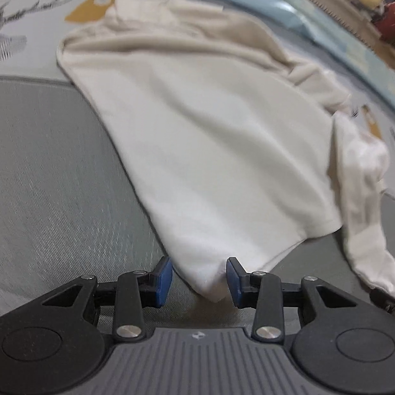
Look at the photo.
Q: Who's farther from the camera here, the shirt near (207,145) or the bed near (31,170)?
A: The shirt.
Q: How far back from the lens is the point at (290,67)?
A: About 11.2 inches.
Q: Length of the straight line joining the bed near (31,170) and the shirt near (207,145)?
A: About 6.3 inches.
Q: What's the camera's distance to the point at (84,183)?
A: About 6.9 inches.
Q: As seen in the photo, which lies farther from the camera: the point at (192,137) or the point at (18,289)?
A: The point at (192,137).
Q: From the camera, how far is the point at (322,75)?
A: About 11.4 inches.
